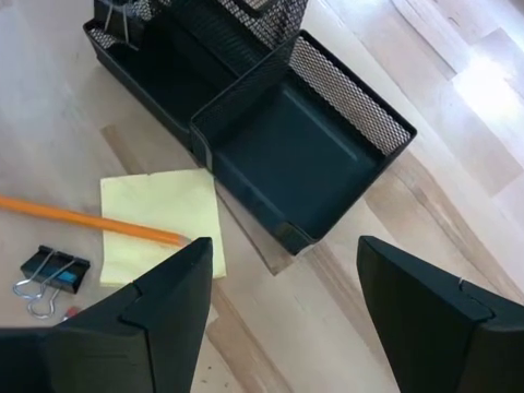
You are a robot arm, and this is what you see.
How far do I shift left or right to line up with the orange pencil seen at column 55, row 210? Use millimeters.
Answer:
143 mm left
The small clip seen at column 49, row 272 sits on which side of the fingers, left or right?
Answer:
left
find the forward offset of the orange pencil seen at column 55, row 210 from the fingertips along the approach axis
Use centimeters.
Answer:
approximately 11 cm
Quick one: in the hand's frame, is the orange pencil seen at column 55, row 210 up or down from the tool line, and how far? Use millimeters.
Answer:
34 mm down
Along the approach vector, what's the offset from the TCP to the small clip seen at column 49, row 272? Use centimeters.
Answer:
approximately 9 cm
